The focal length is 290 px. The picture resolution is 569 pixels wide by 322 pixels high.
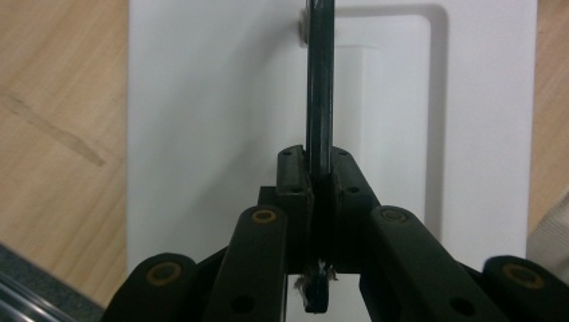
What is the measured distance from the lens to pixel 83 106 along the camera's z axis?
18.7cm

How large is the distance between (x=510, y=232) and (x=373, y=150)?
112 mm

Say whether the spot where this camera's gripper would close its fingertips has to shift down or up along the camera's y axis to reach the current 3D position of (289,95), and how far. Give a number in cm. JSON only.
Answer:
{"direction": "up", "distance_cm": 5.0}

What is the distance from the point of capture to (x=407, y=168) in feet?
0.635

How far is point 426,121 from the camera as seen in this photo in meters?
0.192

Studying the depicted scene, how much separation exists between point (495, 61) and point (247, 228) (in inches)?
8.17

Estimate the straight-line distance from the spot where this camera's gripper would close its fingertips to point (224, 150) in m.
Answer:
0.093

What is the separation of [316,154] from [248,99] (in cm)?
10.9

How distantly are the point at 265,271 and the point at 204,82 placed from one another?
0.516ft

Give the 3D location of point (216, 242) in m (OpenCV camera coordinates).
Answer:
(-0.046, 0.054, 0.196)

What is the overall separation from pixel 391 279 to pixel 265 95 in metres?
0.149

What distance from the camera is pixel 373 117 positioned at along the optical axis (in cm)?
18.5

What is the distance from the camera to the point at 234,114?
19.0 centimetres

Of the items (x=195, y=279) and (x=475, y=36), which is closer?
(x=195, y=279)

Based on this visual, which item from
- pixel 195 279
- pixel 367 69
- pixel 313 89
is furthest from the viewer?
pixel 367 69

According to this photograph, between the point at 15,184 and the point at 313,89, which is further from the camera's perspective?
the point at 15,184

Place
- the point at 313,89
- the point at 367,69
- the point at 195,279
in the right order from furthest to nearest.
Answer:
the point at 367,69, the point at 313,89, the point at 195,279

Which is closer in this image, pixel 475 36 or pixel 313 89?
pixel 313 89

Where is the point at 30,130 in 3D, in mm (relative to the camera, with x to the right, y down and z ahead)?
(-165, -20, 188)

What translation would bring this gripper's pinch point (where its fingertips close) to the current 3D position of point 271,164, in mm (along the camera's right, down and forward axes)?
(-18, -5, 80)

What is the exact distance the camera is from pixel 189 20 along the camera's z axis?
0.186 metres

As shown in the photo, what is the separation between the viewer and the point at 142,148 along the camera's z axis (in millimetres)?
190

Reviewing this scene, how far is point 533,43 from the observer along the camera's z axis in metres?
0.190

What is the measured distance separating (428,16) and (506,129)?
91 mm

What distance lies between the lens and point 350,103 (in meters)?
0.181

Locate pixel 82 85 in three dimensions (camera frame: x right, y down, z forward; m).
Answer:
(-0.130, -0.049, 0.186)

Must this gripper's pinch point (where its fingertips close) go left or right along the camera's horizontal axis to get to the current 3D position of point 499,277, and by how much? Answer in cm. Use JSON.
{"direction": "right", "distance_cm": 3.4}
